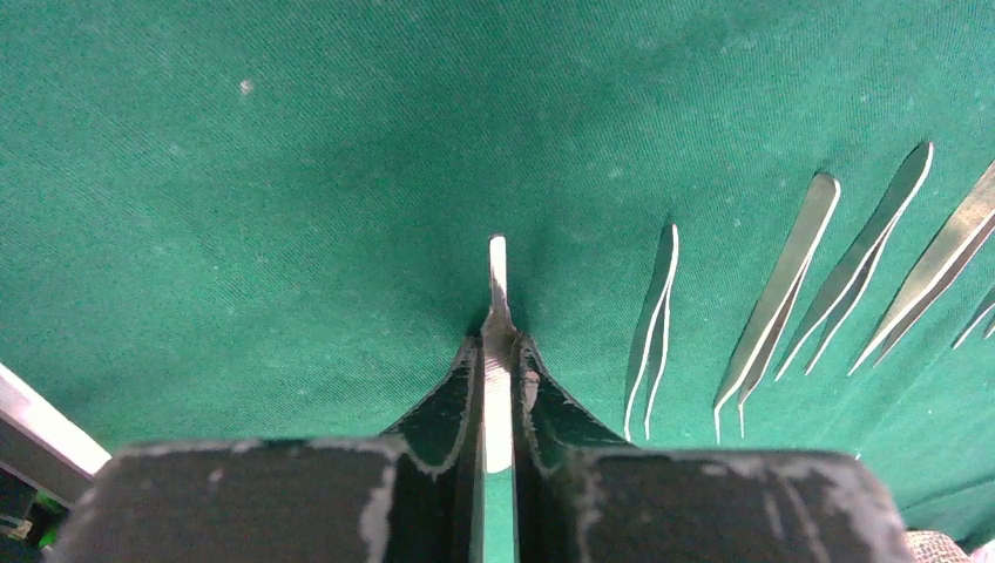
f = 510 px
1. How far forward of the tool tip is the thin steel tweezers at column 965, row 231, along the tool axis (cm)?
Close to 3.9 centimeters.
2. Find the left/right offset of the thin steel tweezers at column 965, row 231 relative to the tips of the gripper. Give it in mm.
Maybe 157 millimeters to the right.
